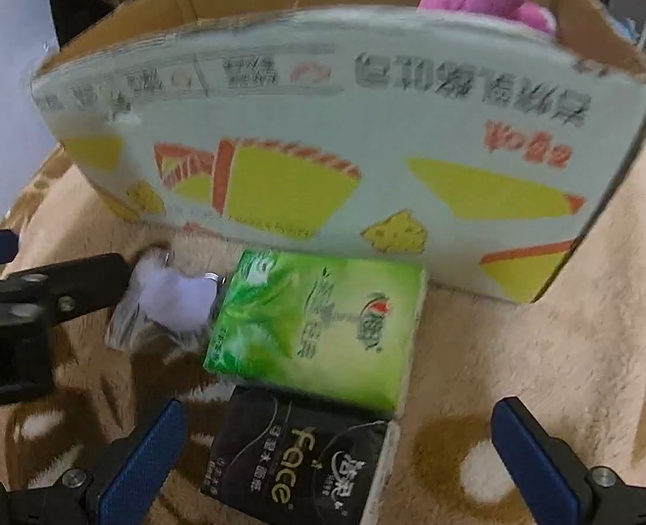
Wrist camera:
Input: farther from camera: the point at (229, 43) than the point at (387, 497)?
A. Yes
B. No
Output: B
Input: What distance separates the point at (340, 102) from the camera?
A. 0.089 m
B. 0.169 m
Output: A
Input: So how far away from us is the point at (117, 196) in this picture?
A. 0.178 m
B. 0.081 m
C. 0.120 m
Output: A
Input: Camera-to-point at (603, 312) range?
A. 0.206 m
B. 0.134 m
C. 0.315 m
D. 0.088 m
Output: B
